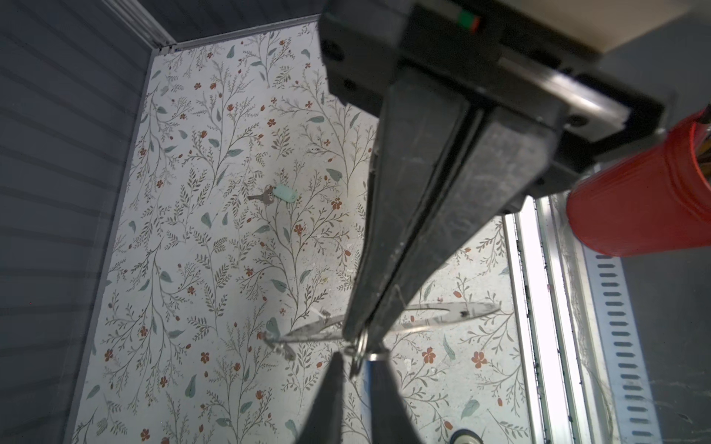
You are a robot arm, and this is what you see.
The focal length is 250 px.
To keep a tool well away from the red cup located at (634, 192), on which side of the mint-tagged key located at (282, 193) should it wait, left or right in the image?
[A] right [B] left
[B] left
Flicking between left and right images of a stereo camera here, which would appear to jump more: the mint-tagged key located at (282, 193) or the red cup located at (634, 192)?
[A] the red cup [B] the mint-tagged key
[A] the red cup
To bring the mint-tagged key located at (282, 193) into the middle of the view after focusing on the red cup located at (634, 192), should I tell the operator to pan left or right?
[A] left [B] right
[A] left
